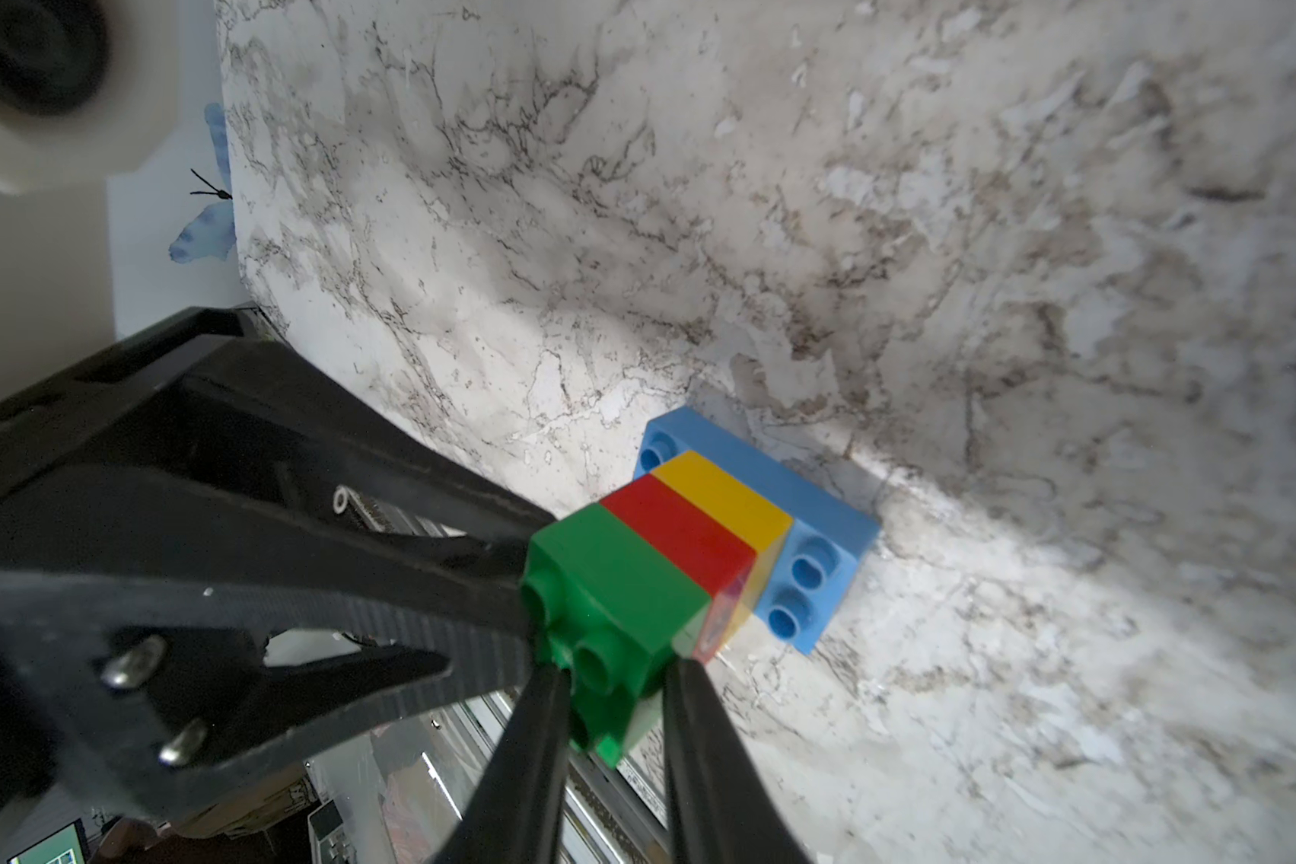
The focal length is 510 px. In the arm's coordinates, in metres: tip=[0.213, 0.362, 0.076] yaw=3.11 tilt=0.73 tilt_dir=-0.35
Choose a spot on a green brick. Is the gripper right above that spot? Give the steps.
Green brick: at (618, 608)
Where the gripper would land: (607, 696)
Offset right in the image ≈ 0.001 m
Offset up in the image ≈ 0.018 m
Image right, in the arm's axes = (cos(yaw), sin(yaw)) = (cos(3.11), sin(3.11)) = (-1.000, 0.032)
Image up, in the arm's axes = (-sin(yaw), cos(yaw)) = (-0.032, -1.000)
Move = offset right · image right + offset up · image up = 0.001 · (-1.000, 0.032) + 0.018 · (-0.032, -1.000) = (-0.002, -0.018) m
New position = tip + move = (0.213, 0.362) + (-0.002, -0.018) = (0.211, 0.344) m
Length of the move = √((-0.002)² + (-0.018)²) = 0.018 m
Lined up (within 0.02 m)? 0.018 < 0.02, so yes
